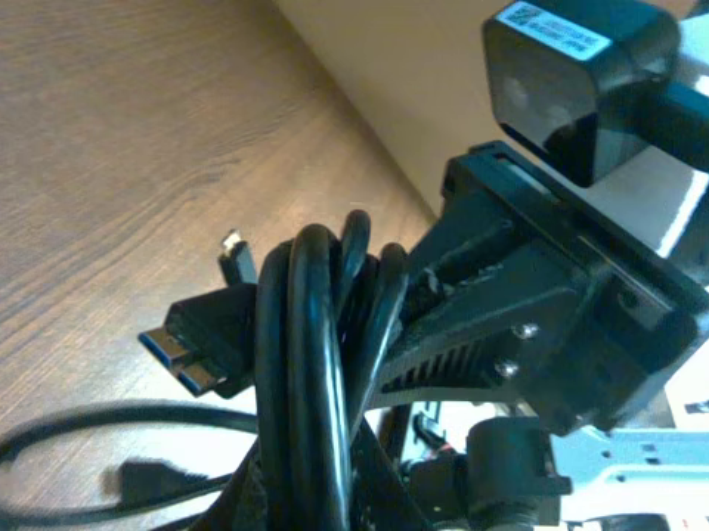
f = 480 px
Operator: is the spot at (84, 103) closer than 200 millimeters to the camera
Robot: No
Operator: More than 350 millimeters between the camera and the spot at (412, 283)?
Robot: No
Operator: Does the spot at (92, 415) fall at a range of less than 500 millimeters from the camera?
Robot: Yes
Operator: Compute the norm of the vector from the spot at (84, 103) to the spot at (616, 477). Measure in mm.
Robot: 524 millimeters
